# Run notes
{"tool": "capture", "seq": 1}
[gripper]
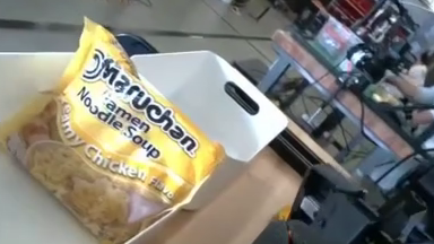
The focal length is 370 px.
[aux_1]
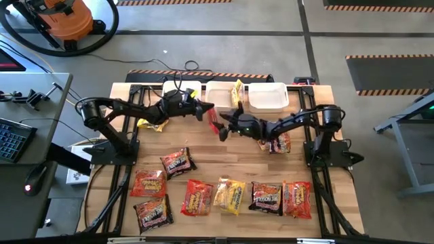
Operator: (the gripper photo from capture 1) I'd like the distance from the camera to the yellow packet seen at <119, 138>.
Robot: 23.5cm
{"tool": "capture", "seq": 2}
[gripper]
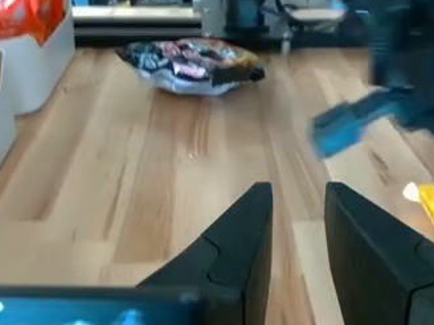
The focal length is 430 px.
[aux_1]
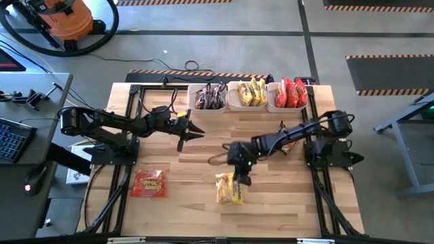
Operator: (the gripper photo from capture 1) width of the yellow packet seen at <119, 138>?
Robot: 10.9cm
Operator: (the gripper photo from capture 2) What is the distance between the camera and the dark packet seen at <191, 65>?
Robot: 43.6cm
